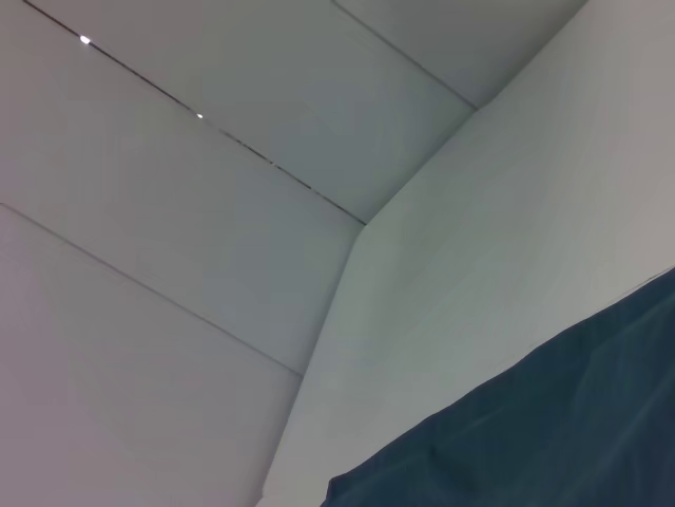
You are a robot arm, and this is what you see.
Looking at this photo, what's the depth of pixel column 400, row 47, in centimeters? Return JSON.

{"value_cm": 101.7}

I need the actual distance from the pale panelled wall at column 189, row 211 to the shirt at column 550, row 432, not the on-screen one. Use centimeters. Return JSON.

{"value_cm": 84.4}

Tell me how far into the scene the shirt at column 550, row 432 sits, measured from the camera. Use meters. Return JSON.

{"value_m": 0.438}

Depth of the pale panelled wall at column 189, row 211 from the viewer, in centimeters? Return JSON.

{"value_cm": 114.4}

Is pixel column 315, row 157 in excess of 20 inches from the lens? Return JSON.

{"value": true}

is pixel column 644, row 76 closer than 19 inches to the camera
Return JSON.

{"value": false}

